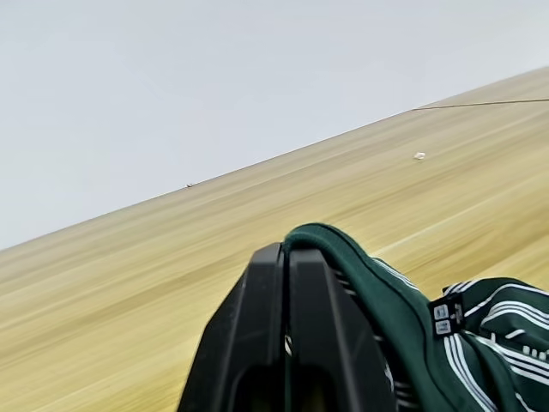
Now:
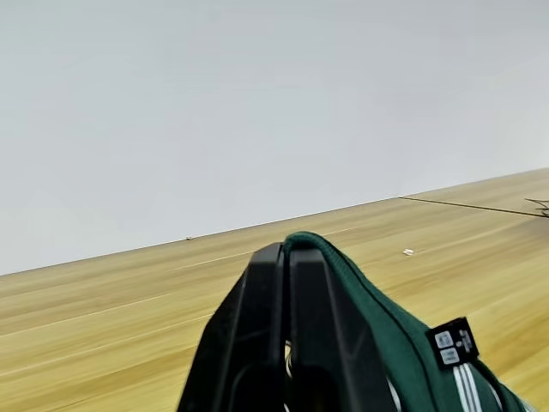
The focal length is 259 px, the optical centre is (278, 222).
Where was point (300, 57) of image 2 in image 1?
out of view
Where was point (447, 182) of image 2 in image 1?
[467, 82]
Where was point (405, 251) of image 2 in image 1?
[416, 156]
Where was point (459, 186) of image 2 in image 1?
[481, 86]
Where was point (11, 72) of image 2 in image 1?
out of view
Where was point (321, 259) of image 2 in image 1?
on the gripper
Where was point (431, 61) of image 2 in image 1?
out of view
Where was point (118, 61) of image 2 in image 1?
out of view
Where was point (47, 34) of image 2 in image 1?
out of view
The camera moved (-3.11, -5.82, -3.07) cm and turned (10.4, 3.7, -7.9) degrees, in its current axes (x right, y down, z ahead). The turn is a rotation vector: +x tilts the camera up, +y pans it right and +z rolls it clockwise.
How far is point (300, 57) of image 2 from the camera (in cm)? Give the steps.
Match in image 1: out of view, so can't triangulate
Estimated depth ≈ 75.1 cm
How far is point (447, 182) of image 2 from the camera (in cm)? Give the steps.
Match in image 1: (467, 82)
Lens distortion: small
Without the rotation = (467, 82) rotated by (-10.4, -3.7, 7.9) degrees = (444, 165)
Shift in y = 165 - 182 = -17 px
Pixels from centre = 165 - 222 = -57 px
Depth = (focal length * move down - pixels from centre * move ahead) / shift = (259 * (-5.82) - (-57) * (-3.07)) / (-17) = (-1507.38 - 174.99) / (-17) = -1682.37 / (-17) = 99.0 cm
